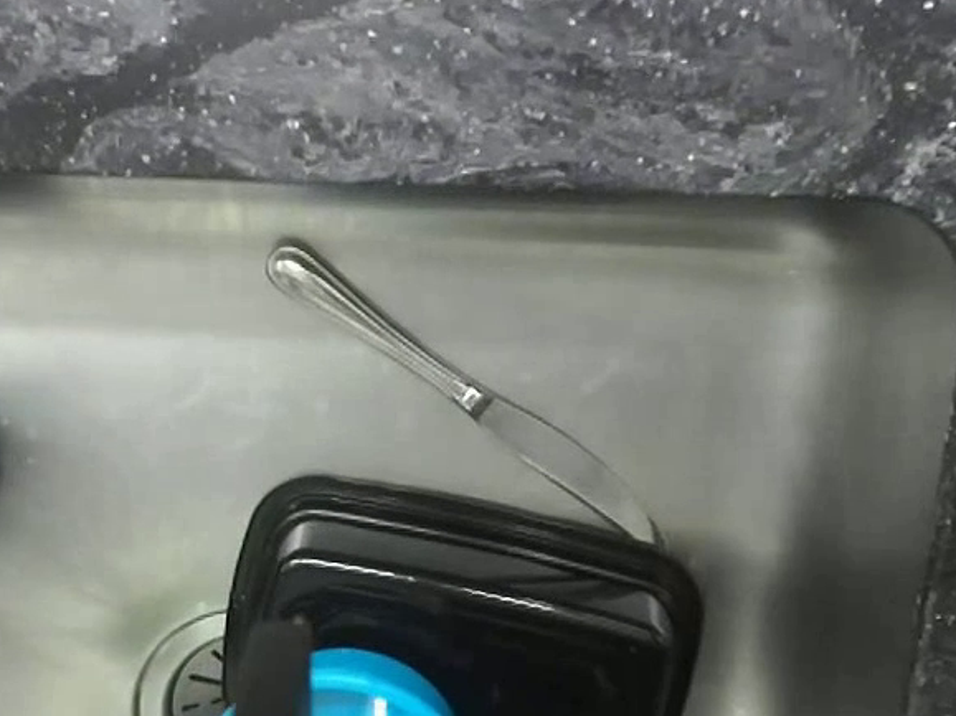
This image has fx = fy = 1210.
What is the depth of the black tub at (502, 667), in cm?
55.5
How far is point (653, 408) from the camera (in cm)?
54.1
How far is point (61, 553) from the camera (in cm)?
57.7
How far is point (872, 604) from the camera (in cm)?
49.4
